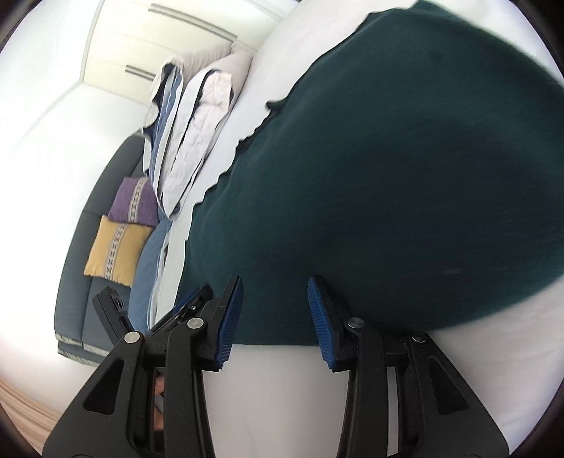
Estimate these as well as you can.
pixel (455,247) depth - 66 millimeters
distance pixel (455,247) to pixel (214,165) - 528 millimeters
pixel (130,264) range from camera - 1160 millimeters
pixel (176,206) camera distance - 883 millimeters
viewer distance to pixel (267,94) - 332 millimeters
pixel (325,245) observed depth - 123 millimeters
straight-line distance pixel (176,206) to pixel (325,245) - 898 millimeters
